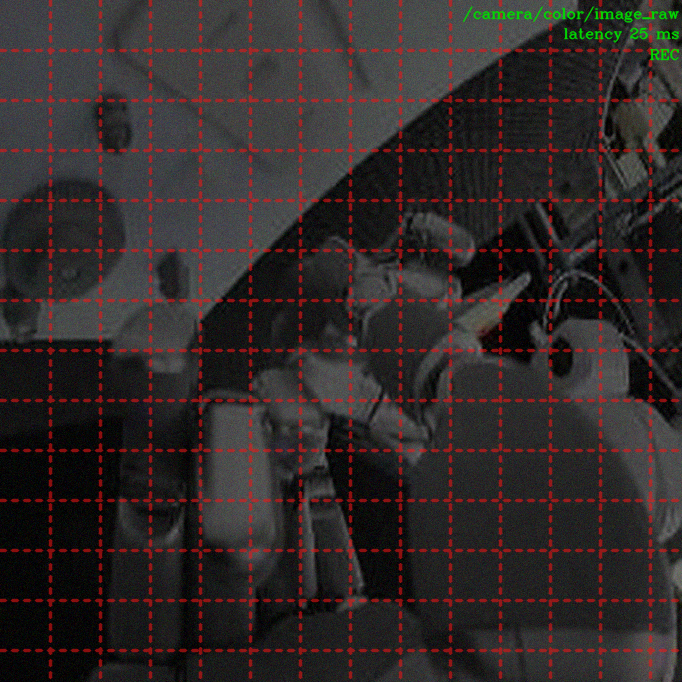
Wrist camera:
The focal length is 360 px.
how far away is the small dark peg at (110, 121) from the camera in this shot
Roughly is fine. Close to 11cm.
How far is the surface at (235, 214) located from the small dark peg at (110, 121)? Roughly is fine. It's about 11cm.
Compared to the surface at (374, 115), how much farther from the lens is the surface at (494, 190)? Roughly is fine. It's 21cm deeper.
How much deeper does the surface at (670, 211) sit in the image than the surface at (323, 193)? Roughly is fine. 59cm farther.
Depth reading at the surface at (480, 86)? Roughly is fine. Estimated at 23cm.
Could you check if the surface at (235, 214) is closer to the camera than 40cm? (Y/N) Y.
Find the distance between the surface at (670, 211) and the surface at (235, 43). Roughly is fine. About 134cm.
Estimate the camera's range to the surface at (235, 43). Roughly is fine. Depth: 12cm.
